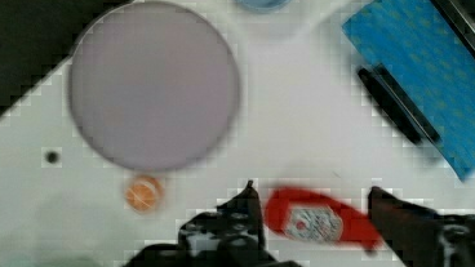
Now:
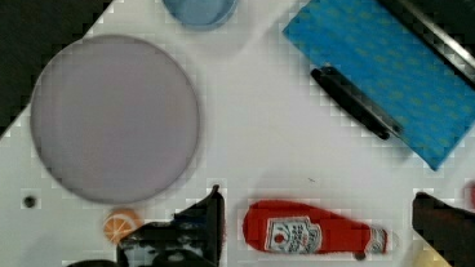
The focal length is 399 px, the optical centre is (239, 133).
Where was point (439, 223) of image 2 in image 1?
on the gripper
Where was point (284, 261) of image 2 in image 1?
hidden
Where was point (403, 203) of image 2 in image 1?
hidden
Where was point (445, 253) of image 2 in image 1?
on the gripper
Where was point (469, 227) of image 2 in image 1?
on the gripper
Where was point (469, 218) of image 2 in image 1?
on the gripper
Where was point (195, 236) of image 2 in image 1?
on the gripper
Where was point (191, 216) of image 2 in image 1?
on the gripper
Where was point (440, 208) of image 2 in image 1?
on the gripper
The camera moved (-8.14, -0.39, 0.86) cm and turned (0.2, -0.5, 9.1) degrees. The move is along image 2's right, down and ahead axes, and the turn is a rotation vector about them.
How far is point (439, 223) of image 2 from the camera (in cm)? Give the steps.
Same point in image 1: it moves with the camera, so can't triangulate
Estimated depth ≈ 15.1 cm
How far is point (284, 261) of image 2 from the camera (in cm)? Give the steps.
Same point in image 1: hidden, so can't triangulate
Estimated depth ≈ 55.3 cm
